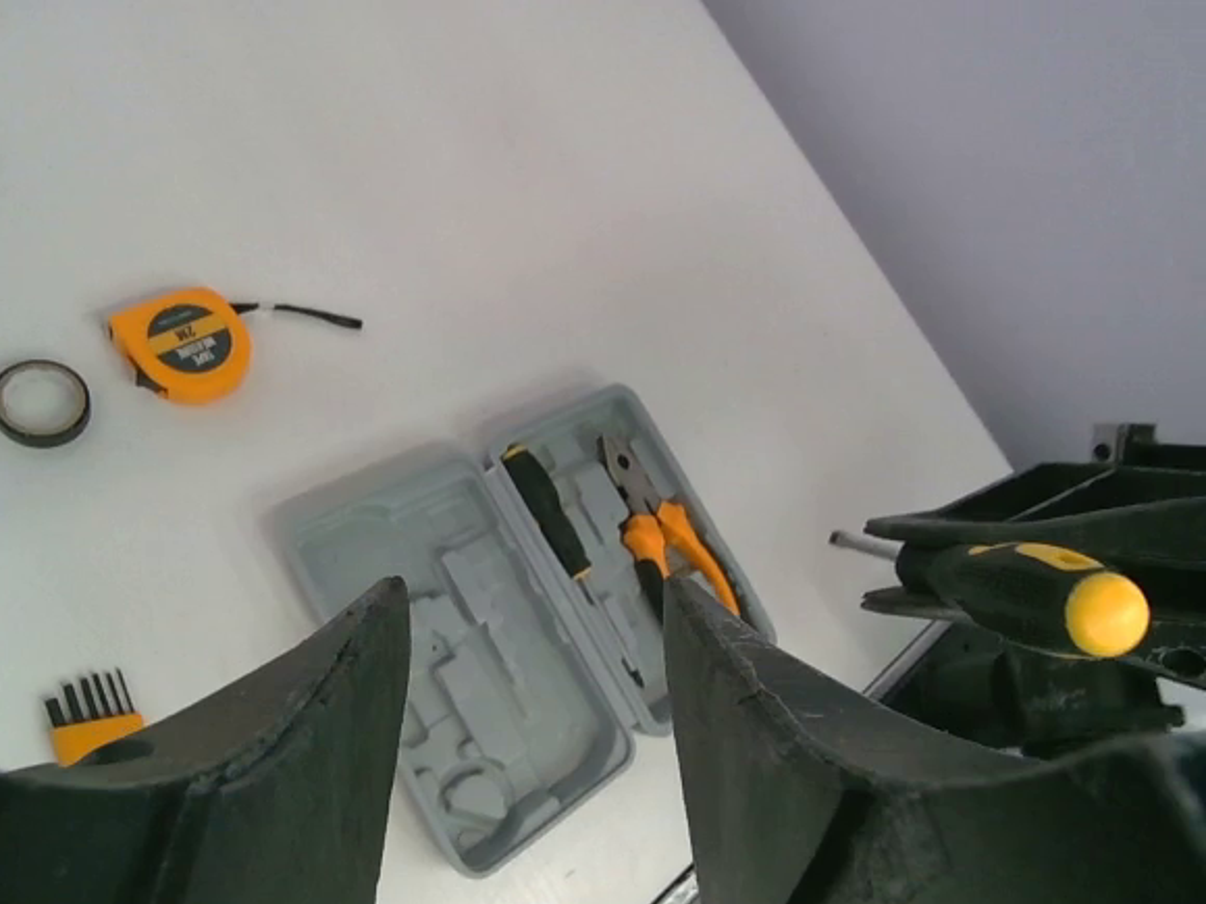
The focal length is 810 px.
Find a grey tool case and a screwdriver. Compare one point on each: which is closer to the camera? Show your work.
Grey tool case: pixel (529, 705), depth ~ 44.6 cm
Screwdriver: pixel (1046, 597), depth ~ 18.0 cm
Depths: 18.0 < 44.6
Answer: screwdriver
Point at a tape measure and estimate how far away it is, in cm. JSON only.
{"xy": [188, 348], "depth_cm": 41.7}
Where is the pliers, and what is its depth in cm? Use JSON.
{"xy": [658, 524], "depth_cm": 50.4}
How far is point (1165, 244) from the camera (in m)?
0.619
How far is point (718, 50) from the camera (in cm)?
74.7
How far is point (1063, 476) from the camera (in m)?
0.262
